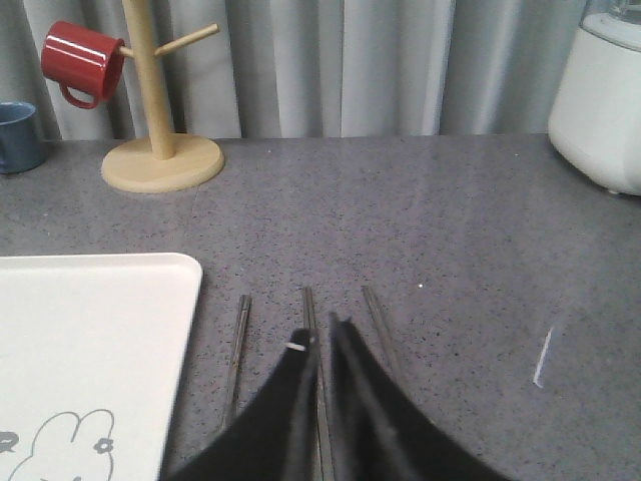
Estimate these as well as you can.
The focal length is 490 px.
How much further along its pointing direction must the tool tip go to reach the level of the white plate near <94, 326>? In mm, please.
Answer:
246 millimeters
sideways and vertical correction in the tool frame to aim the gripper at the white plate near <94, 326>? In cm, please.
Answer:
Left by 18.3 centimeters / down by 14.2 centimeters
